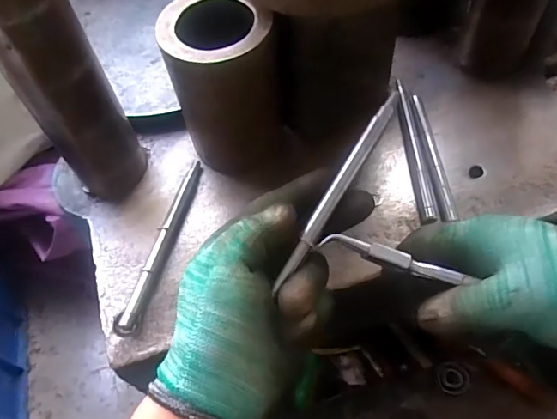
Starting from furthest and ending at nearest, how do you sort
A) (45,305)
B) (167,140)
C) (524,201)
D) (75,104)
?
(45,305)
(167,140)
(524,201)
(75,104)

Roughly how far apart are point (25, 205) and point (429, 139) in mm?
613

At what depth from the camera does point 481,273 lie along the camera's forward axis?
286 millimetres

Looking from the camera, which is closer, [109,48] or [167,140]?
[167,140]

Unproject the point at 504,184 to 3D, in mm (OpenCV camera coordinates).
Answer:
(197, -22, 425)

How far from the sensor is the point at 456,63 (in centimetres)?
50.8

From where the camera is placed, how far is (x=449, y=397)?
74.0cm

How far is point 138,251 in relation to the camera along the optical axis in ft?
1.381

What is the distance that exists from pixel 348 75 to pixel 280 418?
533 mm

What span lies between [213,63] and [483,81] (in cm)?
29.4

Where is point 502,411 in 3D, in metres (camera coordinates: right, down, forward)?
(0.335, 0.303, 0.730)

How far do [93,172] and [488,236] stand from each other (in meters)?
0.323

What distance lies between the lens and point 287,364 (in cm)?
29.0

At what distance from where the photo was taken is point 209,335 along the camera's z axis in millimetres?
255

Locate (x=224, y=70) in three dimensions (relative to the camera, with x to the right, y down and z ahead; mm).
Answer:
(-39, -99, 348)

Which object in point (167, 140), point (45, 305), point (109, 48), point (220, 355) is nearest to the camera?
point (220, 355)

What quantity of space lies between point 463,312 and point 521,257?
0.143 feet

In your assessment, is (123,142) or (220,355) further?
(123,142)

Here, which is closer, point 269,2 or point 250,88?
point 269,2

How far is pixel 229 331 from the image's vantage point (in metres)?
0.256

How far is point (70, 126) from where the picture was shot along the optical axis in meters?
0.380

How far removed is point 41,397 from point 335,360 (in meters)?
0.487

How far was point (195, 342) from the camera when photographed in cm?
25.6
